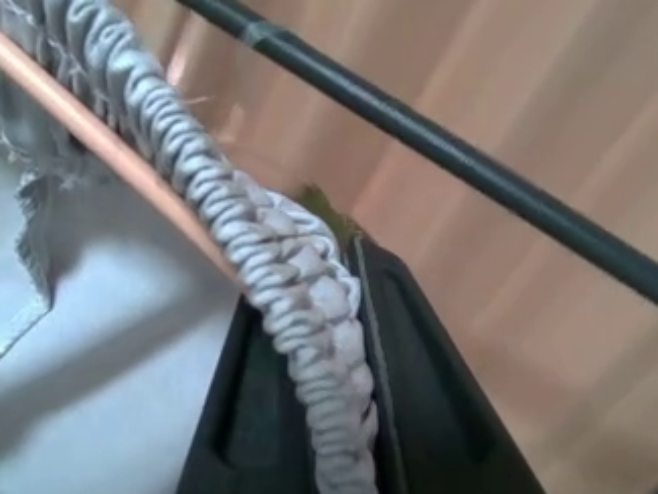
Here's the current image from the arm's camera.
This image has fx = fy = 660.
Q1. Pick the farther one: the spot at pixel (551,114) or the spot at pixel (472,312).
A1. Between the spot at pixel (551,114) and the spot at pixel (472,312), the object deeper in the scene is the spot at pixel (472,312).

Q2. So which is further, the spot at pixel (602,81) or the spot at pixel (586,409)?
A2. Comparing the spot at pixel (602,81) with the spot at pixel (586,409), the object at greater depth is the spot at pixel (586,409).

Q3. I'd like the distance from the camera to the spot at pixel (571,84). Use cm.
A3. The spot at pixel (571,84) sits 71.8 cm from the camera.

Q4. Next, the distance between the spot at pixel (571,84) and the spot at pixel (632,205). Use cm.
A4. Measured in 3D, the distance from the spot at pixel (571,84) to the spot at pixel (632,205) is 15.3 cm.

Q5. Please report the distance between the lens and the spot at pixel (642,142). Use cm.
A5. The distance between the camera and the spot at pixel (642,142) comes out to 71.7 cm.

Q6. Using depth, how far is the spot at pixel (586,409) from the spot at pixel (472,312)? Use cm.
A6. A straight line from the spot at pixel (586,409) to the spot at pixel (472,312) would be 20.3 cm long.

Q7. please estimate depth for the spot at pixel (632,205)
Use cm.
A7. From the viewpoint of this photo, the spot at pixel (632,205) is 75.5 cm away.

